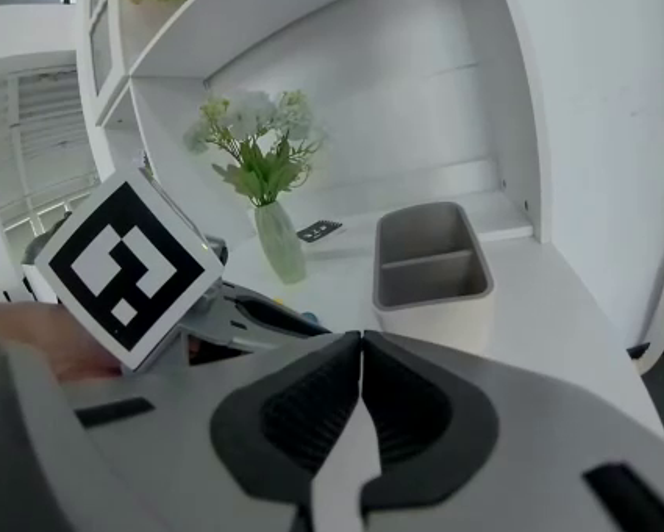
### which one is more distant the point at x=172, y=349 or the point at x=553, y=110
point at x=553, y=110

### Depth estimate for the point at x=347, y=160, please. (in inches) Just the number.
20.4

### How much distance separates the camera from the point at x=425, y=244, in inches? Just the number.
9.8

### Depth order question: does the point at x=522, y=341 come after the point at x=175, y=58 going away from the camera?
No

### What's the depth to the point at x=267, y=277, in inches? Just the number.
17.0

